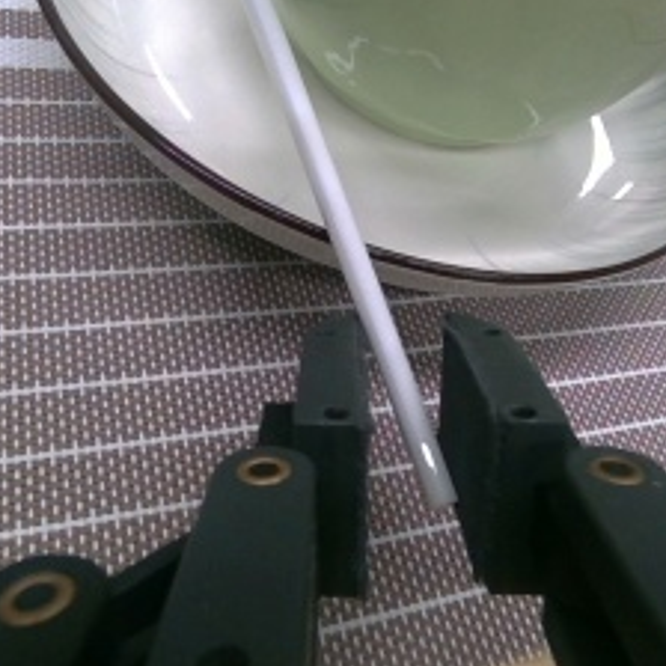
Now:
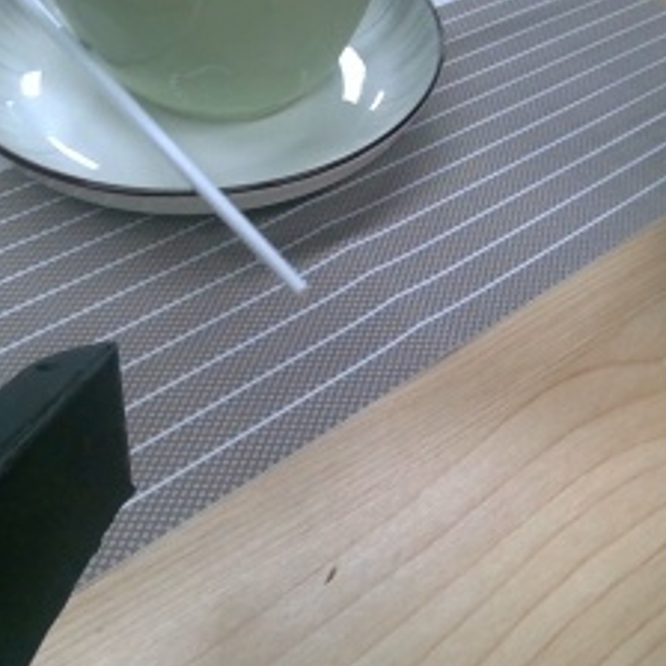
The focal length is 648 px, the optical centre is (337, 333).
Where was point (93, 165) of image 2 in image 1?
[188, 114]
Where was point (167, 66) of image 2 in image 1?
[360, 24]
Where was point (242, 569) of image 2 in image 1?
out of view
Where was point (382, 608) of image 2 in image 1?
out of view
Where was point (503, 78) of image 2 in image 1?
out of view
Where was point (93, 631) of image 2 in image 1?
out of view
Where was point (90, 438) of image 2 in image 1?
on the gripper
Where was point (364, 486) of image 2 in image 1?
out of view
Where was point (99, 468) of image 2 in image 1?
on the gripper
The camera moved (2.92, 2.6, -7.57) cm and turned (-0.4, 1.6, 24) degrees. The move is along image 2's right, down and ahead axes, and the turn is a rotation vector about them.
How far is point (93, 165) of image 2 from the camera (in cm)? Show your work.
Match in image 1: (188, 114)
Lens distortion: small
Corrected for the turn = (188, 114) rotated by (0.4, -1.6, -24) degrees = (91, 191)
Disparity in y = 191 - 165 = 26 px
Pixels from centre = 191 - 333 = -142 px
Depth = (focal length · move down - pixels from centre · move ahead) / disparity = (648 · 2.6 - (-142) · (-7.57)) / 26 = (1684.8 - 1074.94) / 26 = 609.86 / 26 = 23.5 cm
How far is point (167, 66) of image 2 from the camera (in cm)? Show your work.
Match in image 1: (360, 24)
Lens distortion: small
Corrected for the turn = (360, 24) rotated by (0.4, -1.6, -24) degrees = (213, 39)
Disparity in x = 213 - 167 = 46 px
Pixels from centre = 213 - 337 = -124 px
Depth = (focal length · move right - pixels from centre · move ahead) / disparity = (648 · 2.92 - (-124) · (-7.57)) / 46 = (1892.16 - 938.68) / 46 = 953.48 / 46 = 20.7 cm
